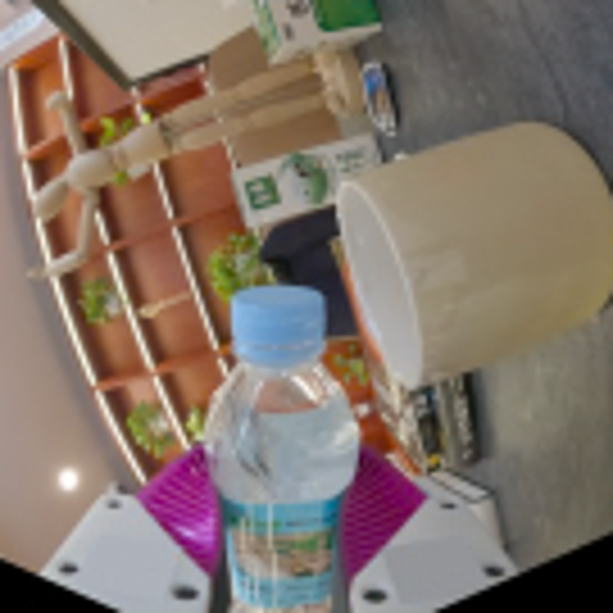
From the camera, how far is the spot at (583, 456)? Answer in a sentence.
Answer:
The camera is separated from the spot at (583, 456) by 0.156 m.
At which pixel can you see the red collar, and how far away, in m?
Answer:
I don't see a red collar.
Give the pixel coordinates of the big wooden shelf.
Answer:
(156, 206)
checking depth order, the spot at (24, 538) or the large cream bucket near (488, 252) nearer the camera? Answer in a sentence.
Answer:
Comparing the spot at (24, 538) and the large cream bucket near (488, 252), the smaller distance from the camera belongs to the large cream bucket near (488, 252).
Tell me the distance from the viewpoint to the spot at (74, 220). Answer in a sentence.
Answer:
Measured from the camera, the spot at (74, 220) is 2.195 m away.
